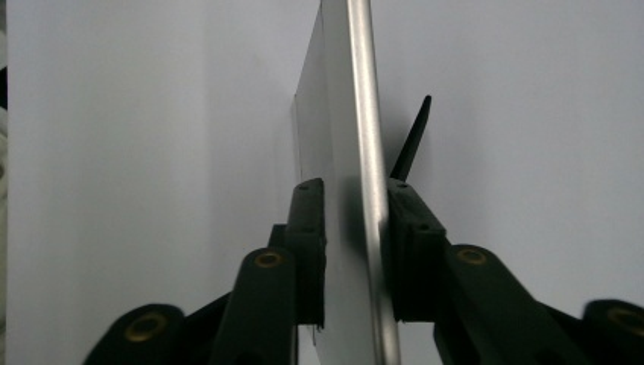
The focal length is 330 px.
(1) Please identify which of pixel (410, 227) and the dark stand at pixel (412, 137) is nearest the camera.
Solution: It's pixel (410, 227).
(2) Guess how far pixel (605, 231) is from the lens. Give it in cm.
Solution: It's about 24.8 centimeters away.
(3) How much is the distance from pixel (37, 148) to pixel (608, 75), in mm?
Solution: Approximately 418 millimeters.
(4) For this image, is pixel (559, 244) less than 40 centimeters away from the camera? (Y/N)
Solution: Y.
